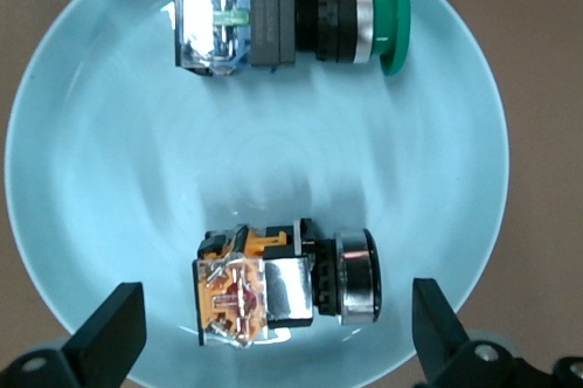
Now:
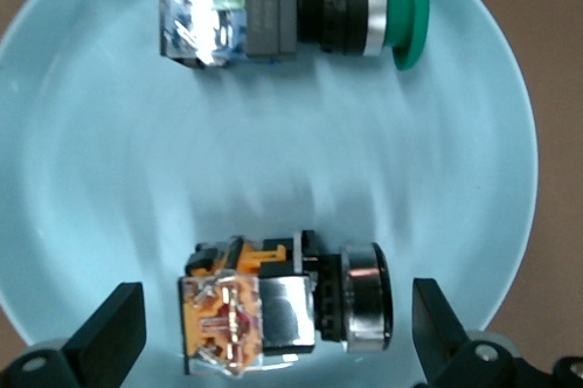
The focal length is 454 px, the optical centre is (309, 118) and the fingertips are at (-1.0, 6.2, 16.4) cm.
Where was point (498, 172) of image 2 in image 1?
[475, 165]
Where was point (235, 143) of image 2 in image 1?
[240, 141]
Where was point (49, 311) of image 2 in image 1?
[74, 292]
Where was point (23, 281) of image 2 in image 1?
[53, 264]
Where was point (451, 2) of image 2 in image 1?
[431, 15]
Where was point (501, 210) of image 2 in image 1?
[478, 199]
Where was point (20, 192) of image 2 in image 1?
[49, 185]
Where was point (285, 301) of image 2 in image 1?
[287, 279]
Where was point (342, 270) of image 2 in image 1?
[337, 253]
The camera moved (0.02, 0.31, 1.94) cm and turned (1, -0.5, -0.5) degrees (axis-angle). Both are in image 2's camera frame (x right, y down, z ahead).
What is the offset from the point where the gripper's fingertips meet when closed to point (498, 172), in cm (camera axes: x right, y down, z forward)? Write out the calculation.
Match in image 1: (475, 165)
Lens distortion: small
With the camera's turn undone = (475, 165) rotated by (-1, 0.5, 0.5) degrees = (479, 175)
Parallax in x = 479 - 498 = -19 px
Pixels from centre = 479 - 309 = 170 px
Depth = (focal length · move right - pixels from centre · move ahead) / parallax = (454 · 0.02 - 170 · 1.94) / (-19) = (9.08 - 329.8) / (-19) = -320.72 / (-19) = 16.9 cm
Right of the camera = (x - centre x) · depth / focal length = (498 - 309) · 16.9 / 454 = 7.0 cm
Down from the camera = (y - centre y) · depth / focal length = (172 - 118) · 16.9 / 454 = 2.0 cm
From the fingertips = (right, down, depth) - fingertips = (7.0, 2.0, 16.9) - (-1.0, 6.2, 16.4) = (8.0, -4.2, 0.5) cm
Between the fingers? no
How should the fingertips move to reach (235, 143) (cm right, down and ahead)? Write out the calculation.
Match in image 1: (240, 141)
Lens distortion: small
With the camera's turn undone = (240, 141) rotated by (-1, 0.5, 0.5) degrees = (244, 148)
Parallax in x = 244 - 235 = 9 px, too small to triangulate
Estimated depth ≈ 16.5 cm
Right of the camera = (x - centre x) · depth / focal length = (235 - 309) · 16.5 / 454 = -2.7 cm
Down from the camera = (y - centre y) · depth / focal length = (143 - 118) · 16.5 / 454 = 0.9 cm
From the fingertips = (right, down, depth) - fingertips = (-2.7, 0.9, 16.5) - (-1.0, 6.2, 16.4) = (-1.7, -5.3, 0.1) cm
Between the fingers? no
